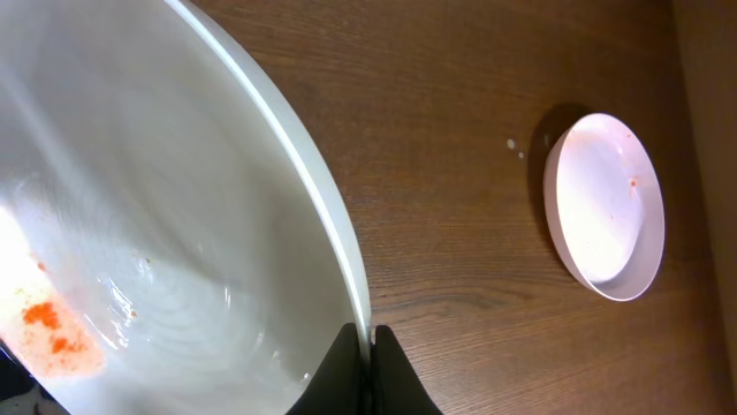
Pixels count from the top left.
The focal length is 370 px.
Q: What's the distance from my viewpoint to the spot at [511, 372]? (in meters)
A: Approximately 0.302 meters
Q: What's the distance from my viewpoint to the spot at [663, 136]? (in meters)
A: Approximately 0.476 meters
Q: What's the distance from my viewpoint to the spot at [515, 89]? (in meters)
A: Approximately 0.350 meters
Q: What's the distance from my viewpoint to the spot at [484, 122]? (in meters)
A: Approximately 0.325 meters
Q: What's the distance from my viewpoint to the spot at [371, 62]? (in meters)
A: Approximately 0.277 meters
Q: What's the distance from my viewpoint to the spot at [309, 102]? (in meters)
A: Approximately 0.249 meters
